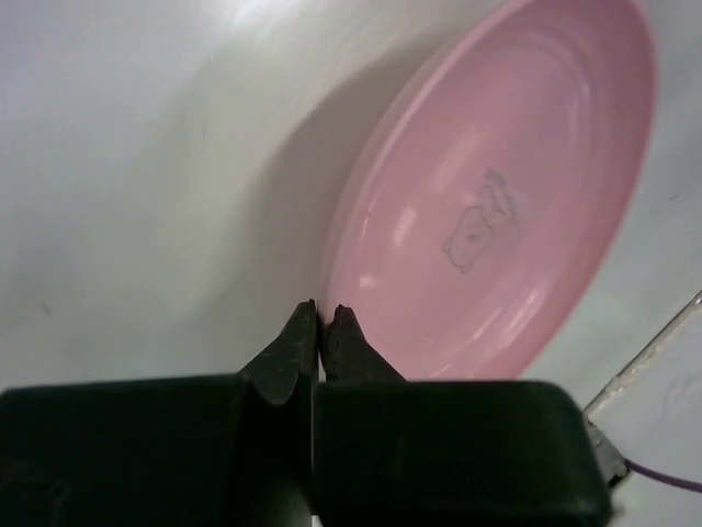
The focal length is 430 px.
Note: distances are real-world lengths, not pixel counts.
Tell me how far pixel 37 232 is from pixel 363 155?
125 millimetres

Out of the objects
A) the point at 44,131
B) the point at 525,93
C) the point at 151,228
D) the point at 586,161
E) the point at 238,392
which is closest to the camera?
the point at 238,392

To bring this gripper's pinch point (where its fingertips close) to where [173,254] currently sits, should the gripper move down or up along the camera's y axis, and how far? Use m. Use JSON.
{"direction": "up", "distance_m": 0.022}

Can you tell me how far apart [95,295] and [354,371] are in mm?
131

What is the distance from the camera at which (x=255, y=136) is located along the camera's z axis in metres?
0.167

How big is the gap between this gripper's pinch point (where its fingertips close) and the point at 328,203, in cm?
6.0

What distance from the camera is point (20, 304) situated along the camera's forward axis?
0.159m

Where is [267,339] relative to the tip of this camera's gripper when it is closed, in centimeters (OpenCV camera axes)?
(-3.5, 1.8, 5.5)

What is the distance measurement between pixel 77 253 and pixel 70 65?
65 mm

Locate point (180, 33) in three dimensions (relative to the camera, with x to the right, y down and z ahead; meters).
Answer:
(-0.060, -0.079, 0.146)

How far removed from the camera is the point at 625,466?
14.32 inches

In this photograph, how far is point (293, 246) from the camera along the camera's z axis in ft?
0.625

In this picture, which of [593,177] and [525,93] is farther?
[593,177]

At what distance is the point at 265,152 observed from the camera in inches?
6.73

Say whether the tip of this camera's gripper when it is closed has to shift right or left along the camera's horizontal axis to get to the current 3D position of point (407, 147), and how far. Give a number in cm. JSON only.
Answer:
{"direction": "right", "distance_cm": 2.7}

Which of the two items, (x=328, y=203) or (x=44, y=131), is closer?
(x=44, y=131)

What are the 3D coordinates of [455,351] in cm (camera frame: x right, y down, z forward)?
(5.5, 4.8, 23.5)

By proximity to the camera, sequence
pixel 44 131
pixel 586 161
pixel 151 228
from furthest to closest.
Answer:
pixel 586 161, pixel 151 228, pixel 44 131

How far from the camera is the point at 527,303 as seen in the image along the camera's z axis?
244 mm

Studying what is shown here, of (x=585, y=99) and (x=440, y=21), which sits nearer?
(x=440, y=21)

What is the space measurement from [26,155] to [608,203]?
0.263 meters

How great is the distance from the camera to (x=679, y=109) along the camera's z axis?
242mm

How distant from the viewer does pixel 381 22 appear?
167 millimetres

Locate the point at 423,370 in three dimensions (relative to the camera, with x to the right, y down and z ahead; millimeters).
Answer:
(36, 56, 224)

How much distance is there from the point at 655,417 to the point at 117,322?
1.372 feet

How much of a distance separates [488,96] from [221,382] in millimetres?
179

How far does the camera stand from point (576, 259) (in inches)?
9.52
